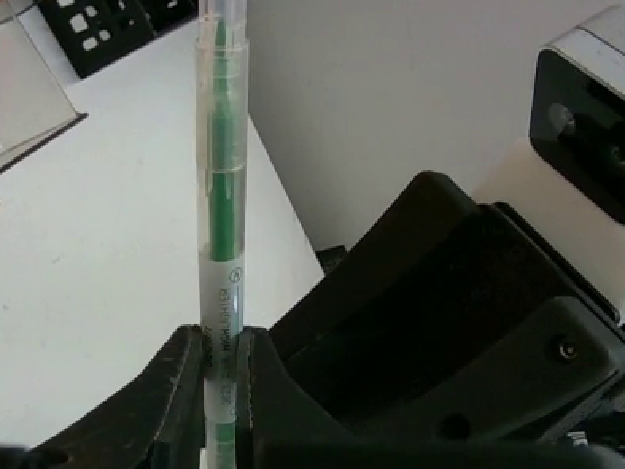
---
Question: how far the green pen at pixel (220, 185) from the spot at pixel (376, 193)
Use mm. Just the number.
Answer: 760

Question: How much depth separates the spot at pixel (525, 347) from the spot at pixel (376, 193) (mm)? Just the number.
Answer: 712

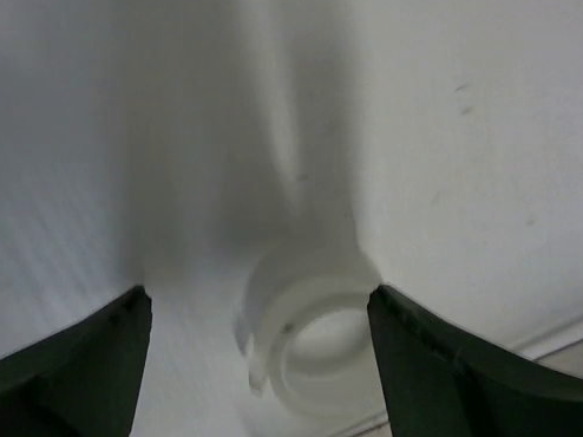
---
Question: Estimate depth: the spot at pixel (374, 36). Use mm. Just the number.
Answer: 138

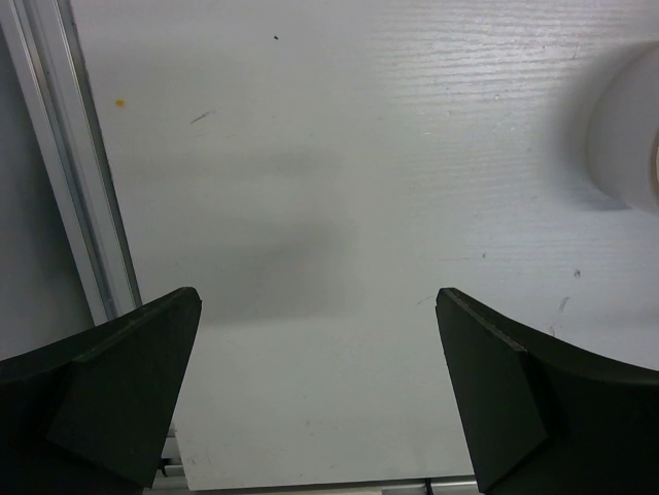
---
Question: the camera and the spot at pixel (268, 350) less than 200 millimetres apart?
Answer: No

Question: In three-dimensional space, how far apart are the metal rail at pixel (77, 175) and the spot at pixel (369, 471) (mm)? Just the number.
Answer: 281

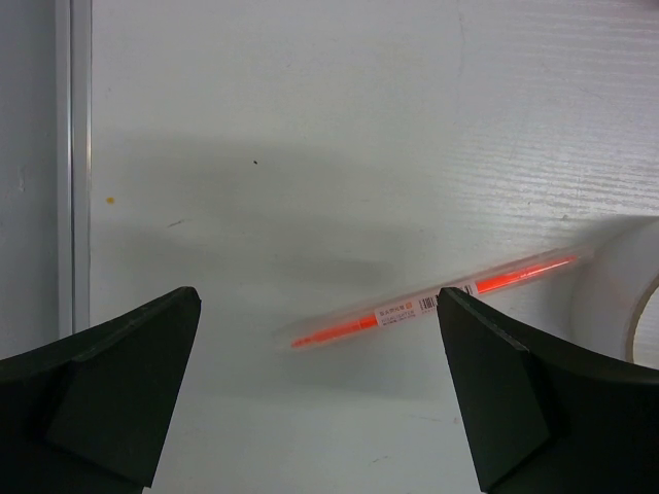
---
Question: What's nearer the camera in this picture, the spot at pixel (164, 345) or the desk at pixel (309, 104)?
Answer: spot at pixel (164, 345)

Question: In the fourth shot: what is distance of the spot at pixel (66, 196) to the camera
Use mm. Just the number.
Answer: 219

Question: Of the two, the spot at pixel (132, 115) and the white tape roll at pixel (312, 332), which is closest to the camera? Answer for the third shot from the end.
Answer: spot at pixel (132, 115)

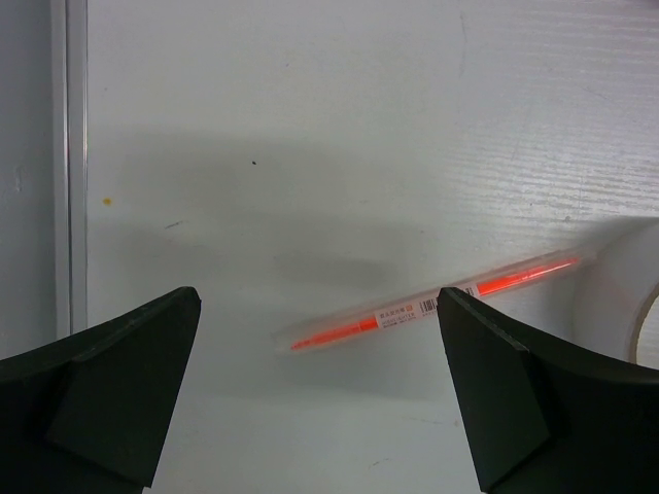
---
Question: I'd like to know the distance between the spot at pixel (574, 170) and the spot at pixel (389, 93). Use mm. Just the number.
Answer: 88

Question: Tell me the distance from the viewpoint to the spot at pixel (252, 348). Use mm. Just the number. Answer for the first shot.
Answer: 122

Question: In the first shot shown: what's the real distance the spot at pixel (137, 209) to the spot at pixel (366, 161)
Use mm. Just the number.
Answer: 383

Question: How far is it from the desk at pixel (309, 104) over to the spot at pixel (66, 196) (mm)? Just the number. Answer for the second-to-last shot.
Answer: 144

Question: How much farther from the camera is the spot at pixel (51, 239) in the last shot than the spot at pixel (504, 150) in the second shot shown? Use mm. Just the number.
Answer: 66

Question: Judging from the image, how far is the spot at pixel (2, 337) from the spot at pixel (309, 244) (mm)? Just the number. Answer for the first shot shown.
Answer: 508

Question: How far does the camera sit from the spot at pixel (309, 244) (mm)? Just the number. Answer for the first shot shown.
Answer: 857

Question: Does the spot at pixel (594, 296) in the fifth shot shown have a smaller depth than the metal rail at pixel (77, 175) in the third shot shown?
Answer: Yes

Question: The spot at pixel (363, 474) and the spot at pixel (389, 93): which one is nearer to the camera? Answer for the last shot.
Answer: spot at pixel (389, 93)

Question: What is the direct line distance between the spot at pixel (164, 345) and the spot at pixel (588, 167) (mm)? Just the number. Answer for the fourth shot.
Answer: 183

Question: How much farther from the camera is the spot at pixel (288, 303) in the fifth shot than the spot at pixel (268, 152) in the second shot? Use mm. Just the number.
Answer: 58

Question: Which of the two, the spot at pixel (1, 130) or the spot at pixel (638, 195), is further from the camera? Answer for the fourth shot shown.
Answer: spot at pixel (1, 130)

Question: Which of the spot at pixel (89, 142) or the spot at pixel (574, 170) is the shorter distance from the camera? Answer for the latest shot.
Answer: spot at pixel (574, 170)

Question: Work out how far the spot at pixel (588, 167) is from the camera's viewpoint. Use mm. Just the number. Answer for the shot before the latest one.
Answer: 175

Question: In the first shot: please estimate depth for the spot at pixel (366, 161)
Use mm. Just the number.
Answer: 853

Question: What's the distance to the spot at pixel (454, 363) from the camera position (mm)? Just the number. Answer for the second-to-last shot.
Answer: 132

